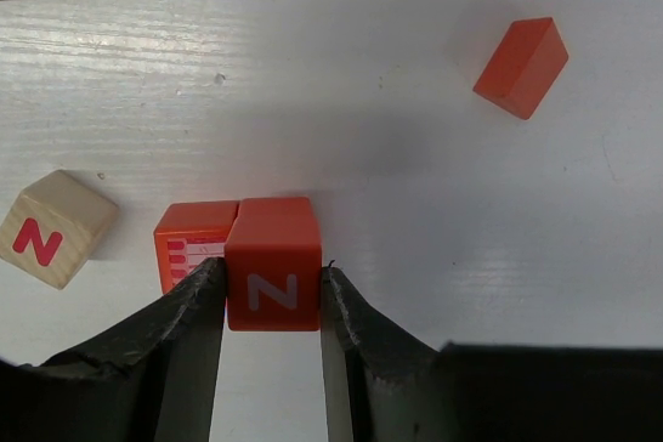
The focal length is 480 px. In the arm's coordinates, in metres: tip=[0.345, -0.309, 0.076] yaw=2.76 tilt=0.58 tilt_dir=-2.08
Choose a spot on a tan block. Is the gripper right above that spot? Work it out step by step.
Tan block: pixel (57, 221)
Going straight down, the gripper lands at: (272, 273)
Gap right in the image ~ -0.077 m
Gap up in the image ~ 0.008 m
Image right, in the arm's axes = (cos(yaw), sin(yaw)) = (cos(2.76), sin(2.76)) = (-0.928, 0.372)
Image up, in the arm's axes = (-sin(yaw), cos(yaw)) = (-0.372, -0.928)
Move = gap right * image right + gap up * image up = -0.077 * (-0.928, 0.372) + 0.008 * (-0.372, -0.928) = (0.068, -0.036) m
New position = tip + move = (0.345, -0.309) + (0.068, -0.036) = (0.413, -0.345) m
Length of the move = sqrt(0.068**2 + (-0.036)**2) = 0.077 m
Lined up (within 0.02 m)? 0.077 >= 0.02, so no
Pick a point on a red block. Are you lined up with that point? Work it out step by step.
Red block: pixel (273, 243)
Going straight down, the gripper lands at: (272, 273)
Gap right in the image ~ 0.001 m
Gap up in the image ~ 0.012 m
Image right, in the arm's axes = (cos(yaw), sin(yaw)) = (cos(2.76), sin(2.76)) = (-0.928, 0.372)
Image up, in the arm's axes = (-sin(yaw), cos(yaw)) = (-0.372, -0.928)
Move = gap right * image right + gap up * image up = 0.001 * (-0.928, 0.372) + 0.012 * (-0.372, -0.928) = (-0.005, -0.011) m
New position = tip + move = (0.345, -0.309) + (-0.005, -0.011) = (0.340, -0.320) m
Length of the move = sqrt((-0.005)**2 + (-0.011)**2) = 0.012 m
Lined up (within 0.02 m)? 0.012 < 0.02, so yes
